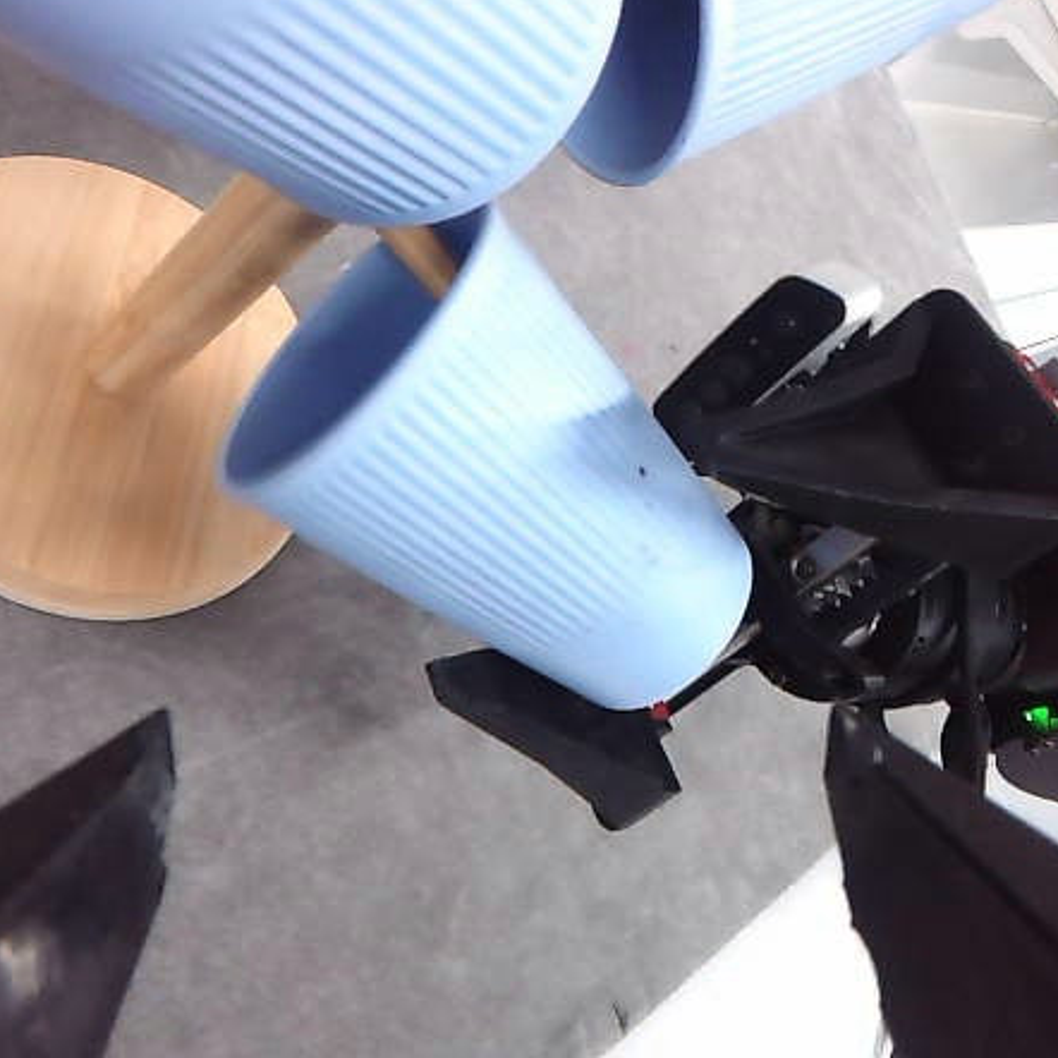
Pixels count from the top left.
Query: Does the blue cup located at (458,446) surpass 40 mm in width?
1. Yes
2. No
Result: 1. Yes
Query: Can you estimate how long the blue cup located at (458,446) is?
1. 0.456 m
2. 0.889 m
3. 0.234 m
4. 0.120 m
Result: 4. 0.120 m
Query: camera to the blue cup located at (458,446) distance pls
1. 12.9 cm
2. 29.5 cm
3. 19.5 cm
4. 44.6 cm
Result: 3. 19.5 cm
